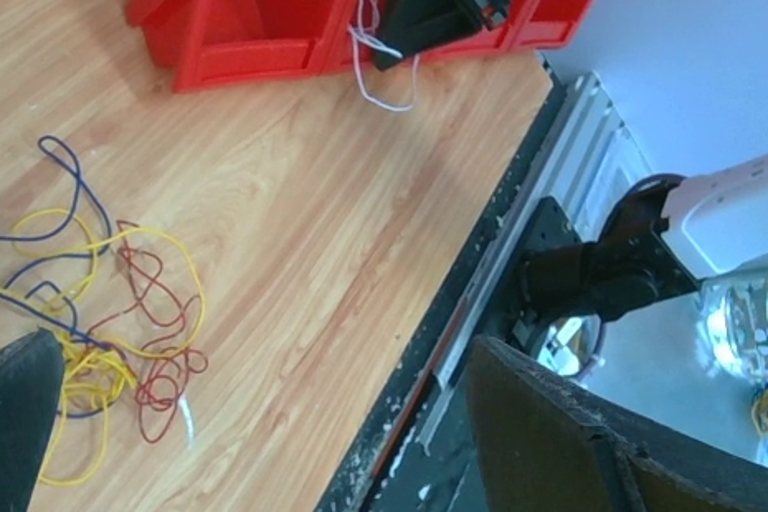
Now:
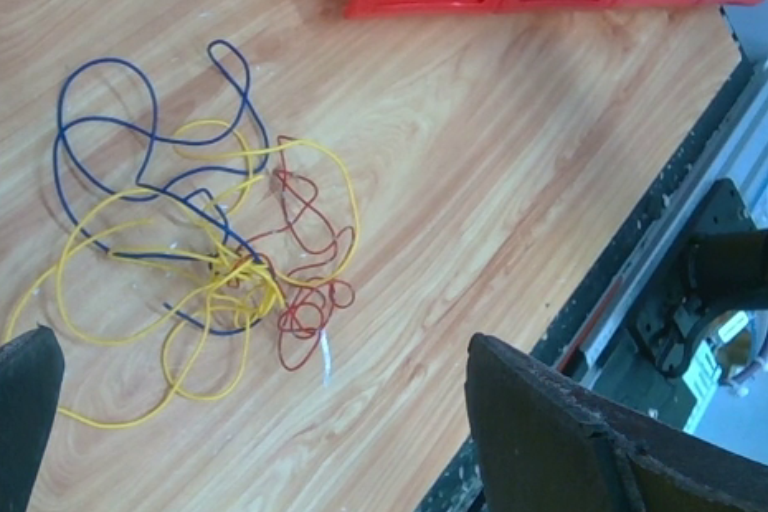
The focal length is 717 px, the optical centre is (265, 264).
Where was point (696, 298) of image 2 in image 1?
[531, 310]
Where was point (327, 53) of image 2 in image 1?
[162, 129]
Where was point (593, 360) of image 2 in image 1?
[445, 382]
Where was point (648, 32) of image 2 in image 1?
[466, 71]
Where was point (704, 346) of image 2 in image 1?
[545, 351]
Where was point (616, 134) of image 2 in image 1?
[447, 168]
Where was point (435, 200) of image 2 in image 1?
[281, 255]
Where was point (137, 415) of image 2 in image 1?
hidden
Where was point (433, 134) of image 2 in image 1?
[273, 192]
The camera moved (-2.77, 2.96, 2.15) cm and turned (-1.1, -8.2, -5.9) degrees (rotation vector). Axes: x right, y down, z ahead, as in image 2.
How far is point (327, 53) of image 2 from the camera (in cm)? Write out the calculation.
Same point in image 1: (162, 129)
Lens distortion: small
With the camera's turn undone = (162, 129) rotated by (1.1, 8.2, 5.9) degrees = (280, 111)
Disparity in y = 111 - 53 = 58 px
Pixels from centre = 111 - 264 = -153 px
Depth = (focal length * move down - pixels from centre * move ahead) / disparity = (717 * 2.96 - (-153) * 2.15) / 58 = (2122.32 - (-328.95)) / 58 = 2451.27 / 58 = 42.3 cm
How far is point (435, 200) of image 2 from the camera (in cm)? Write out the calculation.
Same point in image 1: (281, 255)
Lens distortion: small
With the camera's turn undone = (281, 255) rotated by (1.1, 8.2, 5.9) degrees = (386, 248)
Disparity in x = 386 - 435 = -49 px
Pixels from centre = 386 - 265 = 121 px
Depth = (focal length * move right - pixels from centre * move ahead) / disparity = (717 * (-2.77) - 121 * 2.15) / (-49) = (-1986.09 - 260.15) / (-49) = -2246.24 / (-49) = 45.8 cm
